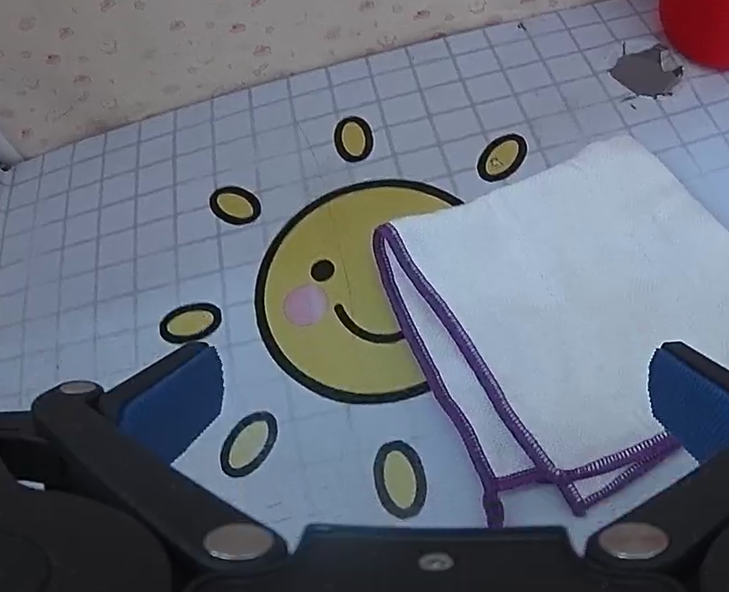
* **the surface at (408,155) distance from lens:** 34.2 cm
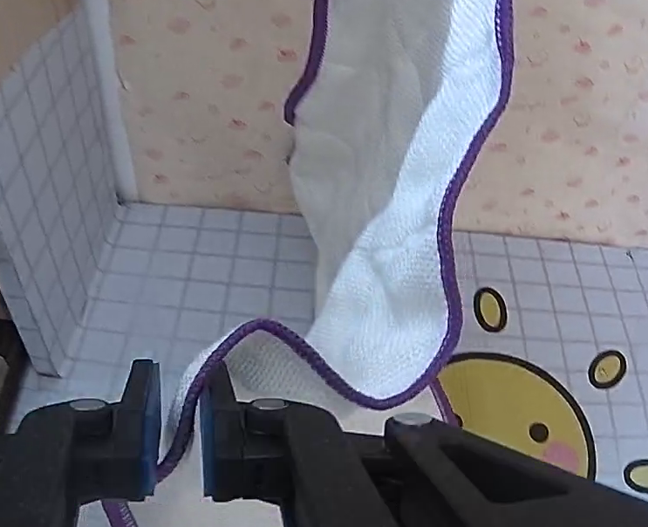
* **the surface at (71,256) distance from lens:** 31.8 cm
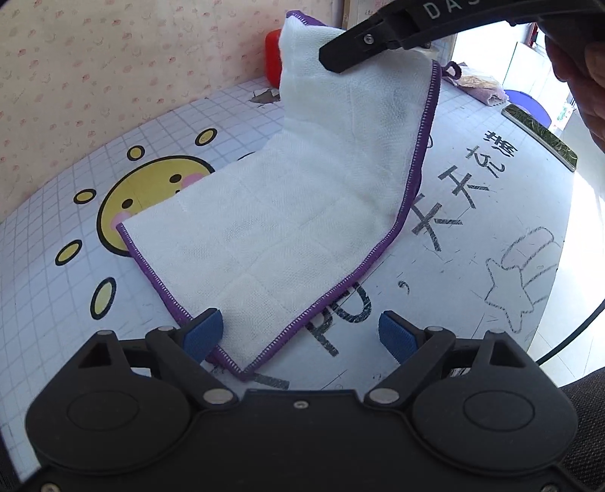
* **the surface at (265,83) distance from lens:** 34.1 cm
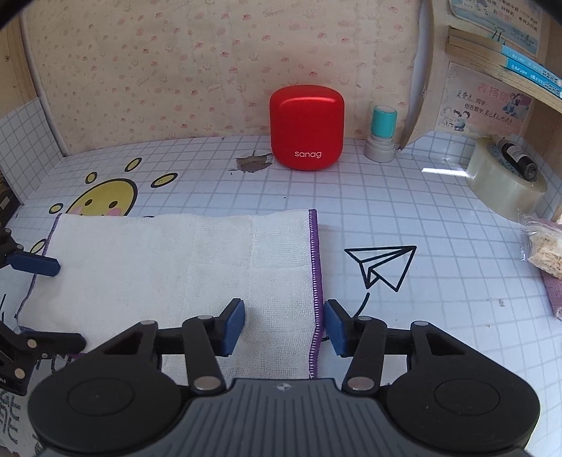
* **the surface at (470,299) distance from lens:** 15.9 cm
